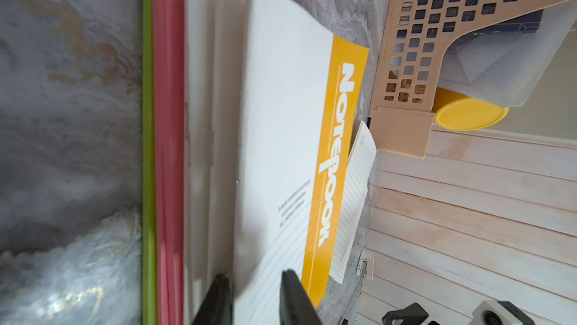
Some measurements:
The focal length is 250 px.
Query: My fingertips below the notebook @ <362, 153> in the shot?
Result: yes
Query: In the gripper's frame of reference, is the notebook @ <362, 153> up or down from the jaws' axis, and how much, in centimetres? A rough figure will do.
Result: down by 9
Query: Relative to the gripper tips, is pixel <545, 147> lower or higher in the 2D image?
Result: higher
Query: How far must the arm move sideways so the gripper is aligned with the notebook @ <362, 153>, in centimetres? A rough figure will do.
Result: right by 16
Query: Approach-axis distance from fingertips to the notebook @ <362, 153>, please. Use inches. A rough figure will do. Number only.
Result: 10
